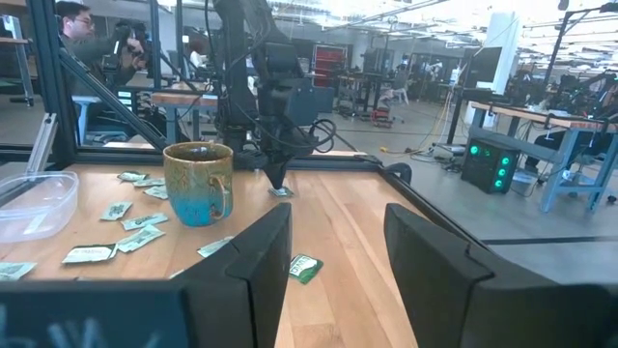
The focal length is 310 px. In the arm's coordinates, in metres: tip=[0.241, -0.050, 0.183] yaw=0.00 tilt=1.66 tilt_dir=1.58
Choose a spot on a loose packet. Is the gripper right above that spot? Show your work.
Loose packet: pixel (304, 268)
Where the gripper would land: below the image
Offset right in the image ≈ 0.003 m
Offset up in the image ≈ 0.255 m
Image right, in the arm's axes = (cos(yaw), sin(yaw)) = (cos(0.00), sin(0.00)) = (1.000, 0.000)
Image up, in the arm's axes = (-sin(yaw), cos(yaw)) = (0.000, 1.000)
Move = offset right × image right + offset up × image up = 0.003 × (1.000, 0.000) + 0.255 × (0.000, 1.000) = (0.003, 0.255) m
New position = tip + move = (0.241, -0.050) + (0.003, 0.255) = (0.244, 0.205) m
Distance to move = √(0.003² + 0.255²) = 0.255 m
Lined up (within 0.02 m)? 0.255 ≥ 0.02, so no
